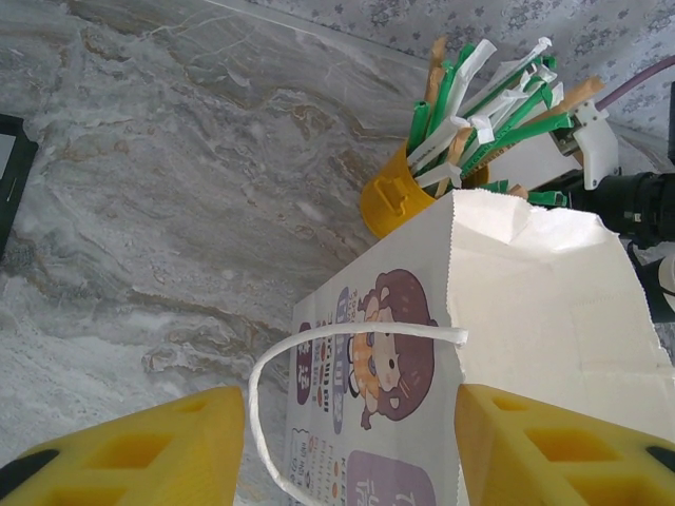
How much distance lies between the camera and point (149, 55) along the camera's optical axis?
1.487ft

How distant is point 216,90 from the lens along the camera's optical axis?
46.8 cm

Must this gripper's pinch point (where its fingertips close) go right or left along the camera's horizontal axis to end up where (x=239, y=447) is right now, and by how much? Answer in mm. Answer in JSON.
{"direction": "left", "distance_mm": 24}

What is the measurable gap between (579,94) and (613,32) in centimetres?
33.6

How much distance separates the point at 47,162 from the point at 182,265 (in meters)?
0.157

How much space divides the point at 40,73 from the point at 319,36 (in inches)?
12.63

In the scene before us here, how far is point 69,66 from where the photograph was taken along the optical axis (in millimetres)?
419

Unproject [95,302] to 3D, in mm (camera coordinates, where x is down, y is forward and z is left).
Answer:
(43, 363, 218)

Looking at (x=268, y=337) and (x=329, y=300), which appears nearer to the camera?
(x=329, y=300)

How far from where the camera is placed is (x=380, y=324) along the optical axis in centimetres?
15.5

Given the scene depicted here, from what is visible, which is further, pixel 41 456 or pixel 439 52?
pixel 439 52

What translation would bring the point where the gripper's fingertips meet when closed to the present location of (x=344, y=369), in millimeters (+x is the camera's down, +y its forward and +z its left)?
(36, 160, 0)

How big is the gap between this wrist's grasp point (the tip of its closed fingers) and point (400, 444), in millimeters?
107

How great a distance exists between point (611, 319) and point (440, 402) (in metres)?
0.124

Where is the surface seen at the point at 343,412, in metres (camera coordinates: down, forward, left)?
(0.095, 0.247, 0.000)

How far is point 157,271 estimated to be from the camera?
388mm

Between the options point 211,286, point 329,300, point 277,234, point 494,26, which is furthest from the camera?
point 494,26

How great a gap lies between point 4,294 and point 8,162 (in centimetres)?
11.0

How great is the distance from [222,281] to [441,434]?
29.6cm

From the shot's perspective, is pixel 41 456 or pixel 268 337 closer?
pixel 41 456

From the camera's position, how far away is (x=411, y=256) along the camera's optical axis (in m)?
0.197

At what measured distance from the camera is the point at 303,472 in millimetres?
326

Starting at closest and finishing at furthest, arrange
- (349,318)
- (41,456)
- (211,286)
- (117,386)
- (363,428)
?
(41,456), (363,428), (349,318), (117,386), (211,286)

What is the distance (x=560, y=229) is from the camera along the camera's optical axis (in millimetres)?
216

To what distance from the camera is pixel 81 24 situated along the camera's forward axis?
0.438m

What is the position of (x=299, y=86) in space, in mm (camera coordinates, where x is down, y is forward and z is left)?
(-205, 507, 54)

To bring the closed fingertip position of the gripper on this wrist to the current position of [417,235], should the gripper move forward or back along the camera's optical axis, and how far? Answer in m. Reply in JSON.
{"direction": "forward", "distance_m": 0.103}
